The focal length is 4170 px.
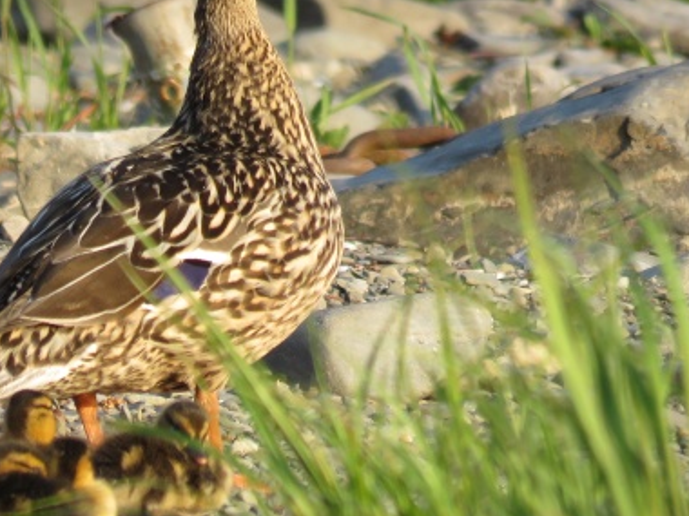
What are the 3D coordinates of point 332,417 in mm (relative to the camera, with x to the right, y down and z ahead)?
(-16, 219, 5746)

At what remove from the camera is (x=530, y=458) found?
17.2ft

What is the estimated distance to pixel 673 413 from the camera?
944 centimetres

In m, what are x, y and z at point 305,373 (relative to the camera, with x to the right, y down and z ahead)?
(-0.09, 0.28, 10.15)

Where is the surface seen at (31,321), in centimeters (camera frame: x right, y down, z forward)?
(-63, 13, 842)

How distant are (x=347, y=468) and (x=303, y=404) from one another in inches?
133

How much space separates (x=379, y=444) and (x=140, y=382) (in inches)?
126

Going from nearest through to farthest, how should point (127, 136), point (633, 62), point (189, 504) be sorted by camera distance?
point (189, 504) → point (127, 136) → point (633, 62)

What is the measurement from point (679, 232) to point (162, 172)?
339 centimetres

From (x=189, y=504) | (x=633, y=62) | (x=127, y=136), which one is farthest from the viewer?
(x=633, y=62)

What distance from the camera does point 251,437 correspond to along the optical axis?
30.3ft

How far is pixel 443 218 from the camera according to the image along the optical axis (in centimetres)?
1228

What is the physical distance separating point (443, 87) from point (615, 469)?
11.7 m

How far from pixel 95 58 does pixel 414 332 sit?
4304 millimetres

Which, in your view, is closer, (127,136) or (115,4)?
(127,136)

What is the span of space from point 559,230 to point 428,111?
10.4 ft

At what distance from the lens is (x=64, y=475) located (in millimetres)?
7871

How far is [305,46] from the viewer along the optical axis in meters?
17.7

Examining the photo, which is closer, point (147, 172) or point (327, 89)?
point (147, 172)

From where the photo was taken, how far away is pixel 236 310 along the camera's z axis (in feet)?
29.2

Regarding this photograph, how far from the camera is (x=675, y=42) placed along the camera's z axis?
17752 mm

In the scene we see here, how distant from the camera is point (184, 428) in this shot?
8620mm

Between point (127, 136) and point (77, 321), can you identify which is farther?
point (127, 136)
